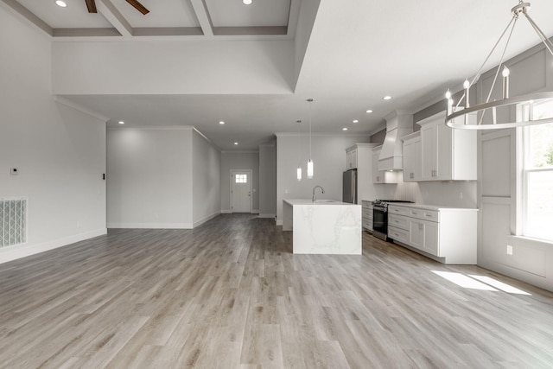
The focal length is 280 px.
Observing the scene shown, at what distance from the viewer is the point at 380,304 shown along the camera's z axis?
2773 mm

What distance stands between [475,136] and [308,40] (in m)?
3.14

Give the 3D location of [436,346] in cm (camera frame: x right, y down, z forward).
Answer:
(118, 119, 203)

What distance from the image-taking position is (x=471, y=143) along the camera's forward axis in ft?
14.4

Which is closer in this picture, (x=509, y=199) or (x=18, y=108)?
(x=509, y=199)

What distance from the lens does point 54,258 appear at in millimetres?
4559

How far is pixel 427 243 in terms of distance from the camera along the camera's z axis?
15.0 ft

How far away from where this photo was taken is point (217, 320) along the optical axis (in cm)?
243

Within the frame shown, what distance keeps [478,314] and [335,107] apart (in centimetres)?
458

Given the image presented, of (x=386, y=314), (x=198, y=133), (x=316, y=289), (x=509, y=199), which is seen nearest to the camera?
(x=386, y=314)

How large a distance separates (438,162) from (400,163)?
143cm

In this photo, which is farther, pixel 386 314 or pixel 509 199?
pixel 509 199

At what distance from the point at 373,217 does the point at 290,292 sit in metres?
4.35

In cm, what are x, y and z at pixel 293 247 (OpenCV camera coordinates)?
(31, 116, 508)

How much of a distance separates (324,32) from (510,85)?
275 cm

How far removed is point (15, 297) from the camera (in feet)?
9.62

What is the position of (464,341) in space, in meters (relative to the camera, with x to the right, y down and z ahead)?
(1.43, 1.20, 2.10)

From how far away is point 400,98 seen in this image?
5.42m

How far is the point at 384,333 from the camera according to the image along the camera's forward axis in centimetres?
222

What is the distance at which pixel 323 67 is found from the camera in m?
4.02

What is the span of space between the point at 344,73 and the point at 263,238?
3916 mm

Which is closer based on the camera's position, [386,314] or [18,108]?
[386,314]

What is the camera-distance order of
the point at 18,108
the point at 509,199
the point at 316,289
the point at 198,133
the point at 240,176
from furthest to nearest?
the point at 240,176
the point at 198,133
the point at 18,108
the point at 509,199
the point at 316,289
